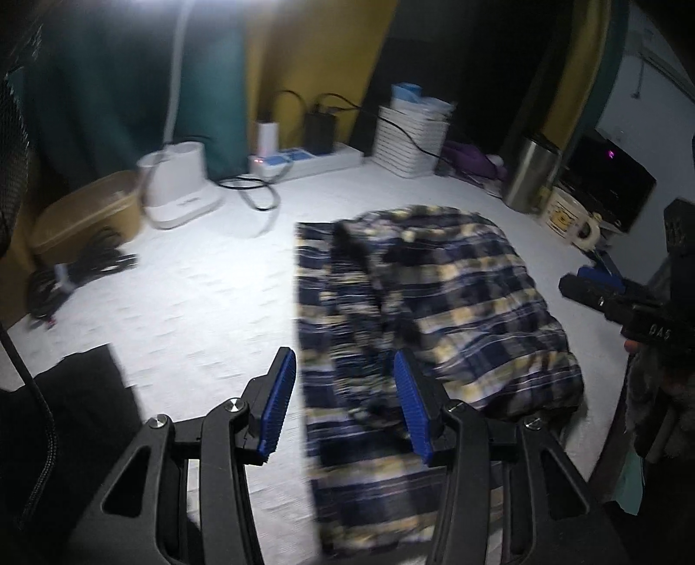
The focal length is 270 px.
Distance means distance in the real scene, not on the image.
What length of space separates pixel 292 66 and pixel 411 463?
1.566 ft

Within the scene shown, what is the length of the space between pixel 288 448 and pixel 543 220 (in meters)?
0.57

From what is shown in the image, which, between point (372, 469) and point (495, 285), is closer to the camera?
point (372, 469)

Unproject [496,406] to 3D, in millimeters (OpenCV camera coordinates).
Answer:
(97, 75, 138)

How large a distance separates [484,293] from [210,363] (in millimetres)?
234

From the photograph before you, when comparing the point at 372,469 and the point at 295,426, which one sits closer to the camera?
the point at 372,469

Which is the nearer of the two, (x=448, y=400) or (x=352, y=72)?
(x=448, y=400)

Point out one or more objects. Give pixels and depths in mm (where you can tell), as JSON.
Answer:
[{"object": "power strip", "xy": [303, 158], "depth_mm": 378}, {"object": "white table cover", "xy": [195, 304], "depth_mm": 204}, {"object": "black garment", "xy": [73, 417]}, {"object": "white basket", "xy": [408, 146], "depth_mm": 399}, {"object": "tan box", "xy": [87, 213]}, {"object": "plaid pants", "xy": [434, 313], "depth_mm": 201}]

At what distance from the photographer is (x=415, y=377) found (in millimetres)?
94

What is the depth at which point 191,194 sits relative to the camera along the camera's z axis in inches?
11.64

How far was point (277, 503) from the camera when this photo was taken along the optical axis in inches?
4.71

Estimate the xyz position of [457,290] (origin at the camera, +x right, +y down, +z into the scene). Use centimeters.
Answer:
(9.5, 0.2, 21.2)

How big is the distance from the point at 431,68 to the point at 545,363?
20.58 inches

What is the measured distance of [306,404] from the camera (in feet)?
0.52

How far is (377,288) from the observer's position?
0.22m

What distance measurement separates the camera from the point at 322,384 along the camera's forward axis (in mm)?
169

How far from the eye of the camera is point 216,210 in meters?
0.30

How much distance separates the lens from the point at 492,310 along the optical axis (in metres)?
0.21
